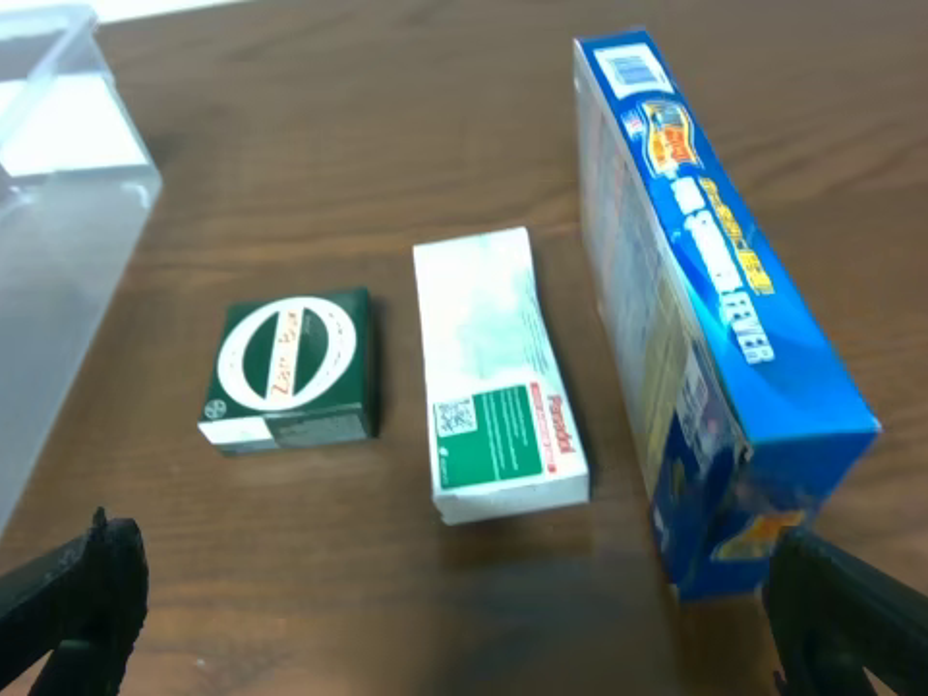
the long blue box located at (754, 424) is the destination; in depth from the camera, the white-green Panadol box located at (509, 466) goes closer
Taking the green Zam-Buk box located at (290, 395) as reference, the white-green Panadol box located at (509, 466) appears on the right side in the photo.
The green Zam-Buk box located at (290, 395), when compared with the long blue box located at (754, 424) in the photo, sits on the left.
